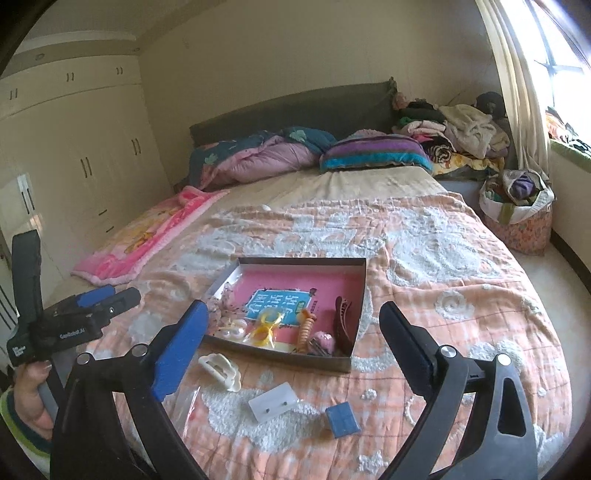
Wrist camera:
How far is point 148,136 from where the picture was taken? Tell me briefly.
Point 148,136 has a depth from the camera of 228.6 centimeters.
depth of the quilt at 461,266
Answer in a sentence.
The camera is separated from the quilt at 461,266 by 36.9 centimeters.
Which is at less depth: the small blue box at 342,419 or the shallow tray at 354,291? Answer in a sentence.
Comparing how far the small blue box at 342,419 and the shallow tray at 354,291 are from the camera, the nearer is the small blue box.
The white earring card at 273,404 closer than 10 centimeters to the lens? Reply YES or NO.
NO
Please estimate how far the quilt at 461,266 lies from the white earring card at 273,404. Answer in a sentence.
A straight line from the quilt at 461,266 to the white earring card at 273,404 would be 42.3 centimeters long.
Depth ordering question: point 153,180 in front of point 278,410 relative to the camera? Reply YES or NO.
NO
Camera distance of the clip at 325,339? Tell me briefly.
The clip at 325,339 is at a depth of 28.8 centimeters.
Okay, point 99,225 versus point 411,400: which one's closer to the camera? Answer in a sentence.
In the comparison between point 99,225 and point 411,400, the closer to the camera is point 411,400.
